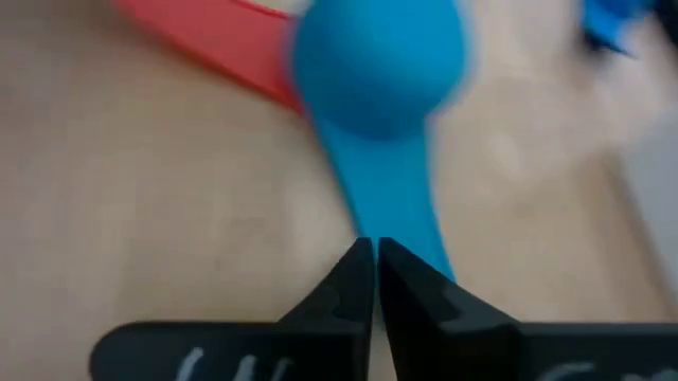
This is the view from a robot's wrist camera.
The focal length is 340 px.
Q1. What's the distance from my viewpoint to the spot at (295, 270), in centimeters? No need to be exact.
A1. 11 centimeters.

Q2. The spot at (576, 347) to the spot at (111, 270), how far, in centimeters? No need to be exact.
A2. 10 centimeters.

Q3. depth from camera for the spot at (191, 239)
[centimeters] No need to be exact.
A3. 10 centimeters.

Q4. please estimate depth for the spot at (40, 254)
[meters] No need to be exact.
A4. 0.09 meters.

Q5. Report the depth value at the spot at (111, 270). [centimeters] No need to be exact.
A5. 9 centimeters.

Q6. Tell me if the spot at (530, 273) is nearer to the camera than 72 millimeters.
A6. No.

